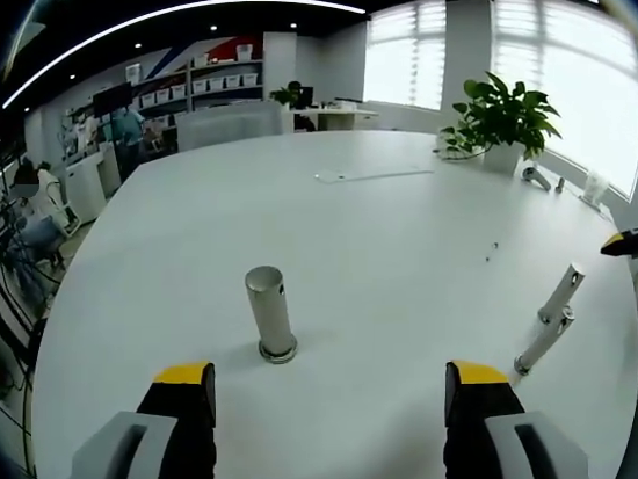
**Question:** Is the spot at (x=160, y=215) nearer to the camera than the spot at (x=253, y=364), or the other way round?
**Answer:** the spot at (x=253, y=364)

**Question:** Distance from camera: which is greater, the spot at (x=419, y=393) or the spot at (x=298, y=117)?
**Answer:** the spot at (x=298, y=117)

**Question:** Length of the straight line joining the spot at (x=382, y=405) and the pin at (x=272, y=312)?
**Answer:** about 8.6 centimetres

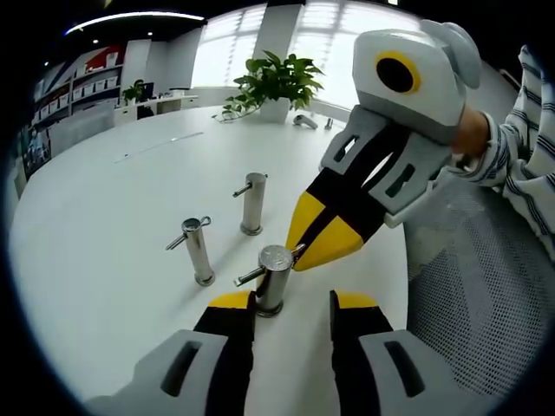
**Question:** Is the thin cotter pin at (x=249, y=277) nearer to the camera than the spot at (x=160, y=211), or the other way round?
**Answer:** the thin cotter pin at (x=249, y=277)

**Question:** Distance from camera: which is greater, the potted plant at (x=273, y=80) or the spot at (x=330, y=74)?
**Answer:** the spot at (x=330, y=74)

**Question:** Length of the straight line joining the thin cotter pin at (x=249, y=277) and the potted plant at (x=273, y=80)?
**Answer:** about 81.9 centimetres

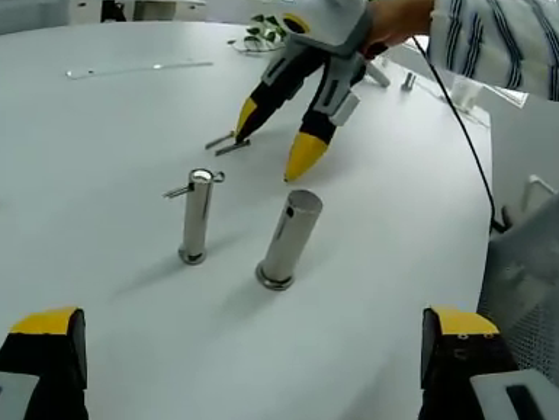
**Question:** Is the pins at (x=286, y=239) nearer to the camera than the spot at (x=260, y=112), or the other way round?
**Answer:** the pins at (x=286, y=239)

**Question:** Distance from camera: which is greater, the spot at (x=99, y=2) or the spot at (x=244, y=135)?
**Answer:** the spot at (x=99, y=2)

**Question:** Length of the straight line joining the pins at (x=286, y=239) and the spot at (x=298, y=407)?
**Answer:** about 9.3 centimetres

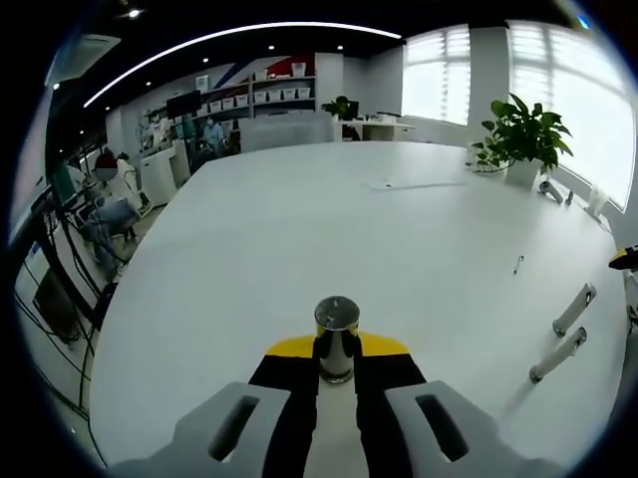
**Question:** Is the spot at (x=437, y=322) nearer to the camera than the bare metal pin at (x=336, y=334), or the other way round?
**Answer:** the bare metal pin at (x=336, y=334)

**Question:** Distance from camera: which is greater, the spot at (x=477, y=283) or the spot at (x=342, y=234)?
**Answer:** the spot at (x=342, y=234)

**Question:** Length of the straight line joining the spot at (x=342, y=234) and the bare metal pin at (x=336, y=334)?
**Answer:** about 18.4 centimetres

